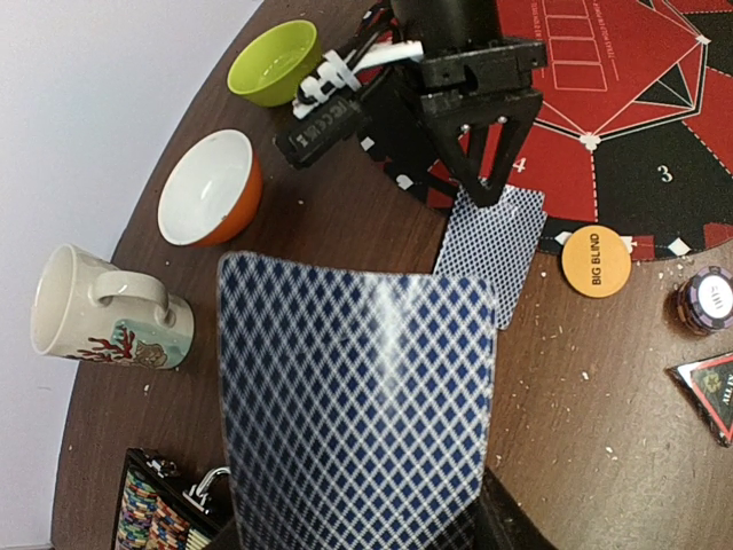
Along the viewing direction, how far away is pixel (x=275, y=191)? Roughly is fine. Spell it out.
Thirty-five centimetres.
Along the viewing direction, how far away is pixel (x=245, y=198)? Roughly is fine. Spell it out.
Thirty centimetres.
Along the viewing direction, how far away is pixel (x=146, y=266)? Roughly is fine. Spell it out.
Forty centimetres.
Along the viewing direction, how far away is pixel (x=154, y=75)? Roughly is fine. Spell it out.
Forty-two centimetres.
